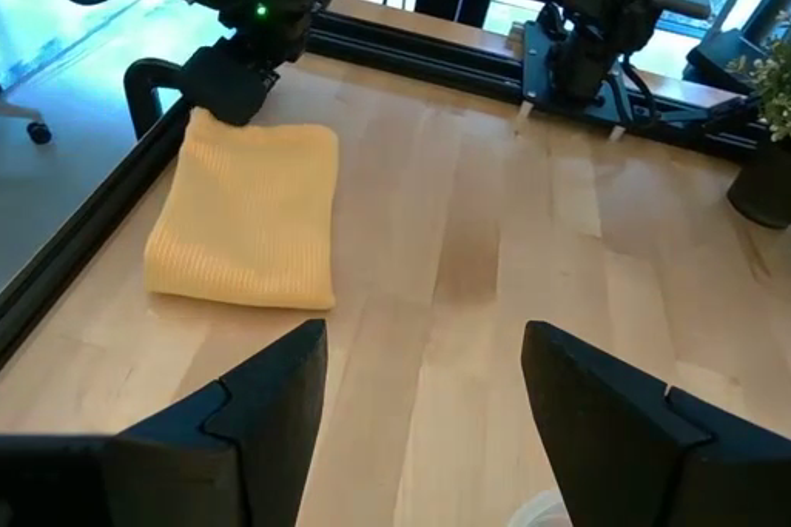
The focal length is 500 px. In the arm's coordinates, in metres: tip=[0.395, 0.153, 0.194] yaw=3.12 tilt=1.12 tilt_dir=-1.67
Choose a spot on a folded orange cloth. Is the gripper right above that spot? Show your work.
Folded orange cloth: pixel (250, 216)
Spot straight below the gripper: below the picture
Error right in the picture ~ -0.083 m
Error up in the picture ~ 0.208 m
Picture right, in the arm's axes = (cos(yaw), sin(yaw)) = (cos(3.12), sin(3.12)) = (-1.000, 0.022)
Picture up, in the arm's axes = (-sin(yaw), cos(yaw)) = (-0.022, -1.000)
Move = error right * picture right + error up * picture up = -0.083 * (-1.000, 0.022) + 0.208 * (-0.022, -1.000) = (0.078, -0.210) m
Target = tip + move = (0.395, 0.153) + (0.078, -0.210) = (0.473, -0.057) m
Distance to move = sqrt(0.078**2 + (-0.210)**2) = 0.224 m
Lined up (within 0.02 m)? 0.224 >= 0.02, so no
